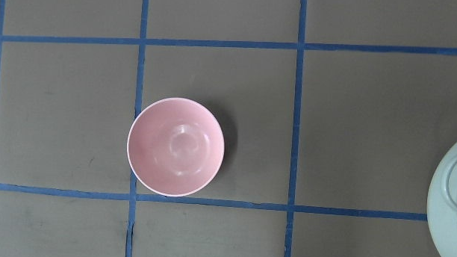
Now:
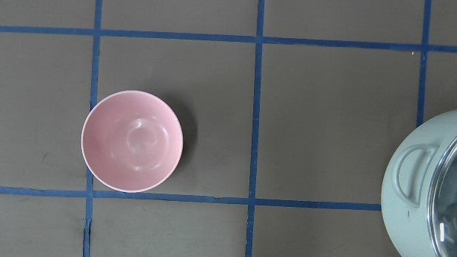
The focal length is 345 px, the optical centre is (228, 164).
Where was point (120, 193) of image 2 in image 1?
[162, 196]
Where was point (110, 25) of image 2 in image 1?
[154, 34]
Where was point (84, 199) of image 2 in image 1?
[127, 201]
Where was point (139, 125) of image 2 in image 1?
[181, 131]
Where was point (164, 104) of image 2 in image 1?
[206, 110]
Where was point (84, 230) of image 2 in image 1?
[127, 232]
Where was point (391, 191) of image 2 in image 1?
[439, 200]
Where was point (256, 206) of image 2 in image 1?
[295, 213]
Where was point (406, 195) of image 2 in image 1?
[456, 203]
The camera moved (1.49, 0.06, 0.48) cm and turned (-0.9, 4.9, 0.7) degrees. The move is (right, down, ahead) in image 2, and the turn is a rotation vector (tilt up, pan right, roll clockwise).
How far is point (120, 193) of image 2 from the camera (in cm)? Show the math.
Match in image 1: (162, 196)
Lens distortion: small
Without the rotation = (162, 196) rotated by (0.9, -4.9, -0.7) degrees = (131, 192)
Disparity in x = 131 − 120 = 11 px
Pixels from centre = 131 − 228 = -97 px
Depth = (focal length × move right − pixels from centre × move ahead) / disparity = (345 × 1.49 − (-97) × 0.48) / 11 = (514.05 − (-46.56)) / 11 = 560.61 / 11 = 51.0 cm
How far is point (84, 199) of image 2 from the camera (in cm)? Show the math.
Match in image 1: (127, 201)
Lens distortion: small
Without the rotation = (127, 201) rotated by (0.9, -4.9, -0.7) degrees = (95, 198)
Disparity in x = 95 − 84 = 11 px
Pixels from centre = 95 − 228 = -133 px
Depth = (focal length × move right − pixels from centre × move ahead) / disparity = (345 × 1.49 − (-133) × 0.48) / 11 = (514.05 − (-63.84)) / 11 = 577.89 / 11 = 52.5 cm
